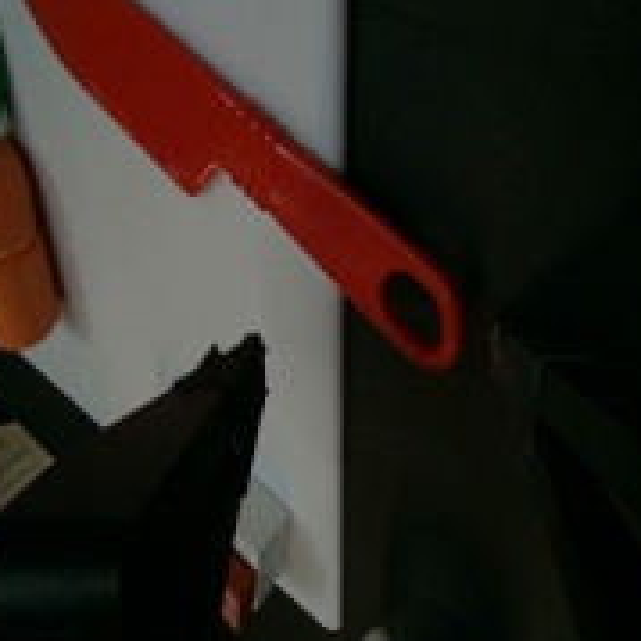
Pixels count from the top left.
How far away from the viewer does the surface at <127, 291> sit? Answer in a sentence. Relative to the camera, the surface at <127, 291> sits at a depth of 238 millimetres.
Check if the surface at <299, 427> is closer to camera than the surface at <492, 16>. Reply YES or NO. NO
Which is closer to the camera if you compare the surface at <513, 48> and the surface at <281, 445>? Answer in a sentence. Of the two, the surface at <513, 48> and the surface at <281, 445>, the one nearest the camera is the surface at <513, 48>.
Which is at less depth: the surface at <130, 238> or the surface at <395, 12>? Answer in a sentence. Between the surface at <130, 238> and the surface at <395, 12>, the lens is nearest to the surface at <395, 12>.
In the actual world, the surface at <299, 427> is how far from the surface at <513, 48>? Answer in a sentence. Measured in 3D, the distance from the surface at <299, 427> to the surface at <513, 48> is 124 millimetres.
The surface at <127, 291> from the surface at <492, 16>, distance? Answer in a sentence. The distance of the surface at <127, 291> from the surface at <492, 16> is about 180 millimetres.
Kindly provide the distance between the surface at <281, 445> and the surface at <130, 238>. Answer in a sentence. Measured in 3D, the distance from the surface at <281, 445> to the surface at <130, 238> is 83 millimetres.
